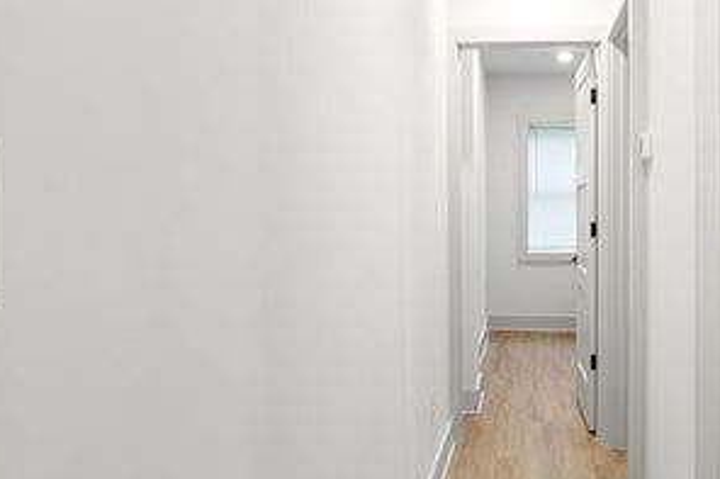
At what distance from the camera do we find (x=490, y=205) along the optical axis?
9.35m

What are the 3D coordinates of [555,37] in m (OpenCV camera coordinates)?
(1.03, -1.05, 4.64)

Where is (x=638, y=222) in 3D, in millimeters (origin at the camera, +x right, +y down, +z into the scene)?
(1130, -73, 3524)

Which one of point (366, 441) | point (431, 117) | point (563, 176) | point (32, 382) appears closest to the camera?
point (32, 382)

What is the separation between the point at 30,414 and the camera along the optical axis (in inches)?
30.6

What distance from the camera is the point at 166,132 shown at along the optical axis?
3.55ft

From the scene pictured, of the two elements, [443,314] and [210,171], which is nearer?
[210,171]

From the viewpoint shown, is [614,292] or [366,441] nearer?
[366,441]

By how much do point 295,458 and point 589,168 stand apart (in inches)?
161

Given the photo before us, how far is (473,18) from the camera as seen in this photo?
487cm

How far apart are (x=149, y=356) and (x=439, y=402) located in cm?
329

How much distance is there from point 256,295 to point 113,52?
21.0 inches

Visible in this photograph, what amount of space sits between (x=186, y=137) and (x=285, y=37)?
0.53 meters

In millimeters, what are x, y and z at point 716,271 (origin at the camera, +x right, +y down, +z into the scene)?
(988, 84, 2367)

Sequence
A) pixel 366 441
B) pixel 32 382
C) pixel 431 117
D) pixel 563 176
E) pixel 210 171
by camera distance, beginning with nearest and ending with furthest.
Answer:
1. pixel 32 382
2. pixel 210 171
3. pixel 366 441
4. pixel 431 117
5. pixel 563 176

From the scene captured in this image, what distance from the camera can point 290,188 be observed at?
1.62 metres

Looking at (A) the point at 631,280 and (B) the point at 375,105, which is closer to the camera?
(B) the point at 375,105

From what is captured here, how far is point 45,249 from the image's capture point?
0.81 m

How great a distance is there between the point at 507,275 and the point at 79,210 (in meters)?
8.64

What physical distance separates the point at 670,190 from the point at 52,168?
7.86ft

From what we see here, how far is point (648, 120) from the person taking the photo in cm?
333

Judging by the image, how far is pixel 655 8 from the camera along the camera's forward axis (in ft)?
10.5

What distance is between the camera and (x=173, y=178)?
1.10 metres
